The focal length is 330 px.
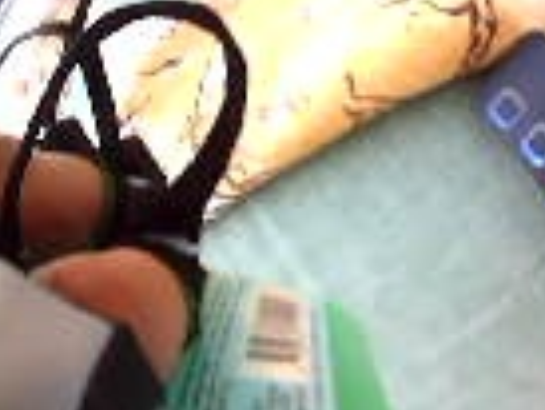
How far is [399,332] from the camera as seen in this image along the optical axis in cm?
12.6

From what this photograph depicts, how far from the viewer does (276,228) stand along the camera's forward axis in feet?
0.555

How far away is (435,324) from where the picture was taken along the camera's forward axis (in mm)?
114

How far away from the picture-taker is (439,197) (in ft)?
0.370

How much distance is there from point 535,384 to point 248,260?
153 millimetres

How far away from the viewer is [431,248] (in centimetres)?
11.5

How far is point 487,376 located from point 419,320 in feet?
0.123

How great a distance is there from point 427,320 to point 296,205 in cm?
8.1

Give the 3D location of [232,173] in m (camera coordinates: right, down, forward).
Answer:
(-0.021, -0.015, 0.168)

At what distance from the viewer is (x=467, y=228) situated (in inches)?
4.11

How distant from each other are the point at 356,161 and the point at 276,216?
5.1 centimetres

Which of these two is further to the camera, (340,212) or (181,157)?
(181,157)

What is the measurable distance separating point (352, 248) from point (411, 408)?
0.263ft

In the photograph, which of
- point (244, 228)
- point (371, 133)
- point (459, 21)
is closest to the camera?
point (459, 21)

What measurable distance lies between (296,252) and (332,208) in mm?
30

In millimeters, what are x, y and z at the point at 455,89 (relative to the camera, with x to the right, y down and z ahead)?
(66, -47, 109)

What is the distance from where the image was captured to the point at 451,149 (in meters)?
0.109

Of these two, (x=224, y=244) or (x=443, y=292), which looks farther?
(x=224, y=244)

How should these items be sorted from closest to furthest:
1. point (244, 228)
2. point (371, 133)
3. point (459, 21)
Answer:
point (459, 21) < point (371, 133) < point (244, 228)

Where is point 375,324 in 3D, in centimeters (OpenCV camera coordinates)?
(4.3, 5.3, 13.4)

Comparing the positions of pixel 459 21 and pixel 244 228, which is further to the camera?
pixel 244 228

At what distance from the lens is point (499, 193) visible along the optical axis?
9.6cm

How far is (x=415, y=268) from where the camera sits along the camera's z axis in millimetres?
119
